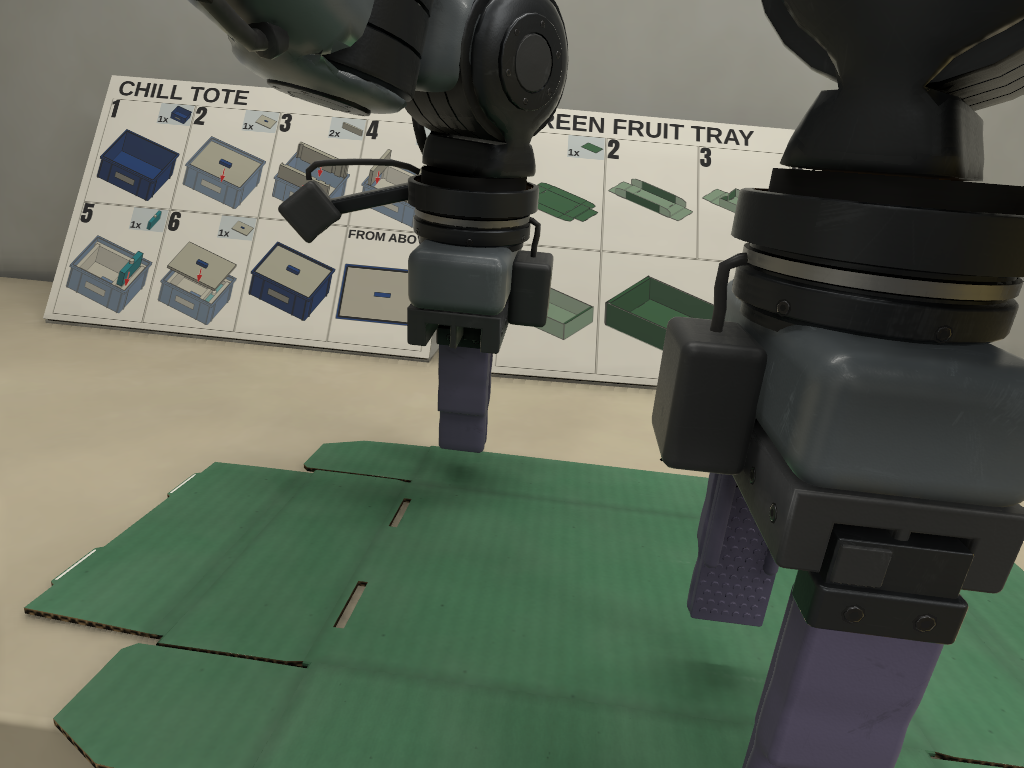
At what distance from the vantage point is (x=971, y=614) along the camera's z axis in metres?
0.303

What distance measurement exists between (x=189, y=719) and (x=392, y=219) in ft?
1.797

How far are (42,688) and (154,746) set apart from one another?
5.7 cm

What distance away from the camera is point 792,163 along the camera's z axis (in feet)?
0.455

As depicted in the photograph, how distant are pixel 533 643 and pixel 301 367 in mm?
414

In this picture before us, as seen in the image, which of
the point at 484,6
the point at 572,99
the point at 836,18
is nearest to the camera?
the point at 836,18

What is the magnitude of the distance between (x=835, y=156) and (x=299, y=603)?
25.8 cm

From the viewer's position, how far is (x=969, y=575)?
0.436 feet

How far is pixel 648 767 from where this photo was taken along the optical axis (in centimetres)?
20.7

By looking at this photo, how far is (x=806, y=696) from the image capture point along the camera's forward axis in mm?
145

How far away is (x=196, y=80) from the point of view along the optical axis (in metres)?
0.781

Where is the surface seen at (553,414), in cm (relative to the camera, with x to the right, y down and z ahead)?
(3.6, 2.6, 52.7)

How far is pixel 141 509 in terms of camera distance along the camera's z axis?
0.336 m

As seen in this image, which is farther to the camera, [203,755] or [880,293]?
[203,755]

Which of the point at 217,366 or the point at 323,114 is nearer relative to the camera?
the point at 217,366

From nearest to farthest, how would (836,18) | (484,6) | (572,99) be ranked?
1. (836,18)
2. (484,6)
3. (572,99)

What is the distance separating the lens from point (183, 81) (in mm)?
718

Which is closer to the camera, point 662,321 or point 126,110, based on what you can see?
point 662,321

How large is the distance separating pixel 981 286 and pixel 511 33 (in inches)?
8.40

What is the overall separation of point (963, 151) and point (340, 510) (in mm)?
313

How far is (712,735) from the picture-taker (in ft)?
0.728

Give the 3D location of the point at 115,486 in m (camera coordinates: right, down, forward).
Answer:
(-0.229, 0.059, 0.357)

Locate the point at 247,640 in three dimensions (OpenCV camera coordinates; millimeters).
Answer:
(-106, 103, 247)
